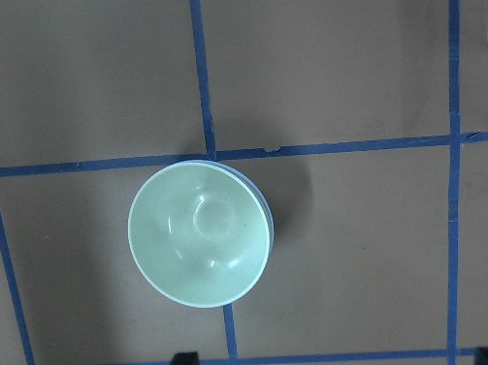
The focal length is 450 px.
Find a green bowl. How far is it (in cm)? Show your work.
Location: (200, 221)
Edges: (128, 234), (273, 234)
Span in pixels = 273 - 128 = 145 px
Real span ≈ 13.7 cm
Distance = focal length · real span / span in pixels = 450 · 13.7 / 145 = 42.5 cm
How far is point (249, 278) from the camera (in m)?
0.416
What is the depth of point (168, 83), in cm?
44.3
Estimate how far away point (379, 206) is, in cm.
46.5
